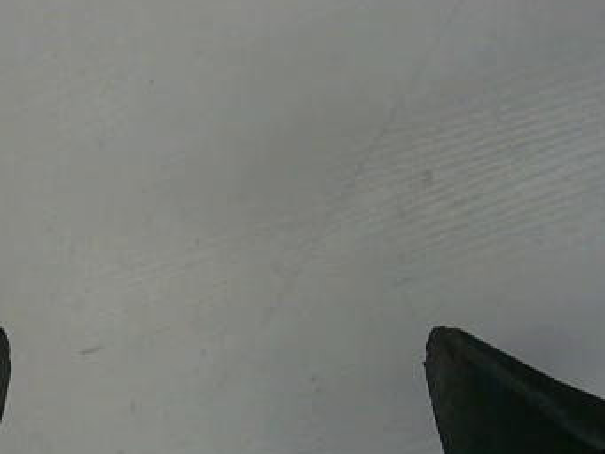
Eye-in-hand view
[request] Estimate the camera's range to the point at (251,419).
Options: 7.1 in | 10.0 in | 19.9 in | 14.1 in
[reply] 10.0 in
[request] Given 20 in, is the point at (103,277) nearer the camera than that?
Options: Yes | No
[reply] Yes
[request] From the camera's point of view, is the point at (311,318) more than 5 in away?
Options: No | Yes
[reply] Yes
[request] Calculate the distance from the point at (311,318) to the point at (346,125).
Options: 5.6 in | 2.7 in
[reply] 2.7 in
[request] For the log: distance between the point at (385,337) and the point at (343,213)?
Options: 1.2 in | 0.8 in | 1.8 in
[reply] 1.8 in
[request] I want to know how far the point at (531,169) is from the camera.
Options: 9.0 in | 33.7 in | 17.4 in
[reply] 9.0 in
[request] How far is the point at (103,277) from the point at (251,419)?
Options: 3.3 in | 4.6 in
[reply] 3.3 in
